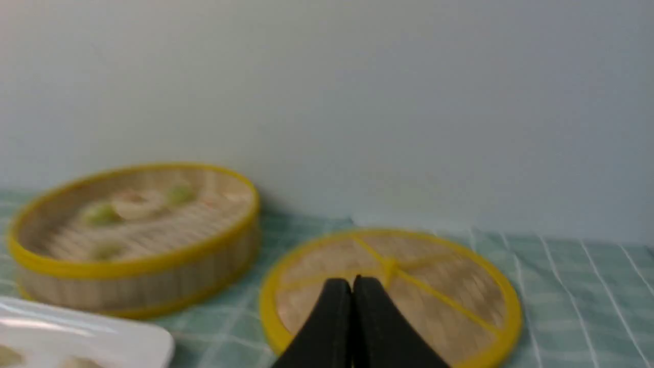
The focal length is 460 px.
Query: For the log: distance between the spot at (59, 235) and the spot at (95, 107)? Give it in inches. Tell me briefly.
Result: They're about 7.6 in apart.
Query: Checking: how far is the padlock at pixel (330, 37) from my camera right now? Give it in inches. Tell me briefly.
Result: This photo doesn't show any padlock.
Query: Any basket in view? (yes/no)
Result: yes
